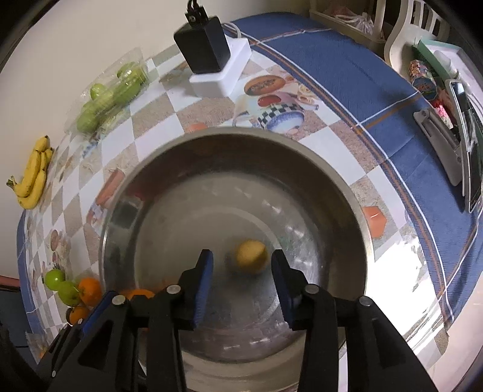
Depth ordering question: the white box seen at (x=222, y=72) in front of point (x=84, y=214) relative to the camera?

Yes.

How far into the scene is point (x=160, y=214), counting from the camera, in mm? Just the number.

171

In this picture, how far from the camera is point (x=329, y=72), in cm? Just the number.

18.0

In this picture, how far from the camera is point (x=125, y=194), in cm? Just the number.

15.4

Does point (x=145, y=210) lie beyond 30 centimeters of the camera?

No.

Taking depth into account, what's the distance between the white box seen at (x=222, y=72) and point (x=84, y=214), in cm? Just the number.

26.9

